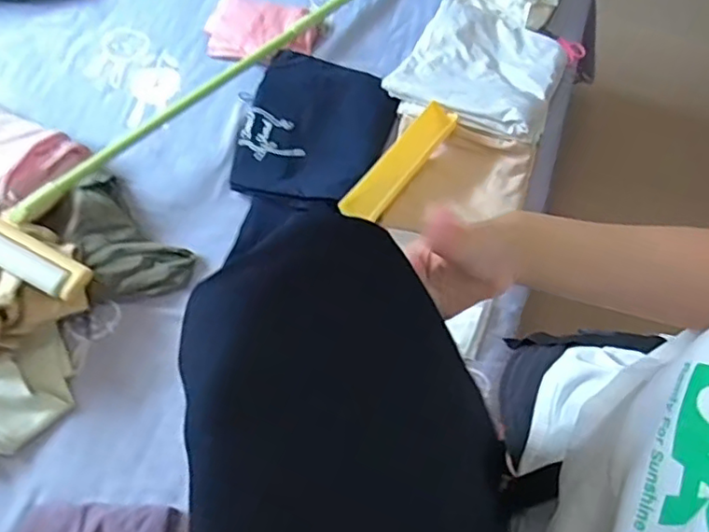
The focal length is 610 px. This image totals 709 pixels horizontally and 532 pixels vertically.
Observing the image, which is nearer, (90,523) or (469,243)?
(469,243)

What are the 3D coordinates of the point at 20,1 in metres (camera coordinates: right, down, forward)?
(-0.600, -0.483, 1.188)

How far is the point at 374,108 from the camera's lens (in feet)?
3.535

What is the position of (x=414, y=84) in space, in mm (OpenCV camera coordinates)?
(109, -317, 1055)

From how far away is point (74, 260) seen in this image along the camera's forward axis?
958 mm

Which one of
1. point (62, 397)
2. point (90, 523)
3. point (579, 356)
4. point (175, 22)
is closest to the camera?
point (579, 356)

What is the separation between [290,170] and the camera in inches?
40.97

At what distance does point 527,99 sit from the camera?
3.327 ft

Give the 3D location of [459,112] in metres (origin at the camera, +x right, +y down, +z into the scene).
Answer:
(0.184, -0.264, 1.031)

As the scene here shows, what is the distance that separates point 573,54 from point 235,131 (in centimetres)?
64.9

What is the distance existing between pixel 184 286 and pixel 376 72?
0.529 meters

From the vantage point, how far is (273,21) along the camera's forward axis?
1.158m

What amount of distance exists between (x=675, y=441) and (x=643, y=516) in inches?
1.63

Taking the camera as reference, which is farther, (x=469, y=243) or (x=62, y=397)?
(x=62, y=397)

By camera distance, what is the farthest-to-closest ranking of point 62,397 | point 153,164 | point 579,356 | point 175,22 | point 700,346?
point 175,22
point 153,164
point 62,397
point 579,356
point 700,346

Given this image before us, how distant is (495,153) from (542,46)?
0.746 feet

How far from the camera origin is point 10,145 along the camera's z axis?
1.072 metres

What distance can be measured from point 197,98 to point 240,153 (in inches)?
5.33

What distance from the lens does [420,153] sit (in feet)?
3.396

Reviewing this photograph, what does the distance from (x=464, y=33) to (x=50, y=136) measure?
2.371 ft

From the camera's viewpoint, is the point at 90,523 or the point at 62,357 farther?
the point at 62,357

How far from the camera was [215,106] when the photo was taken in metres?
1.100

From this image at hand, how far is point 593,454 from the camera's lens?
1.256ft
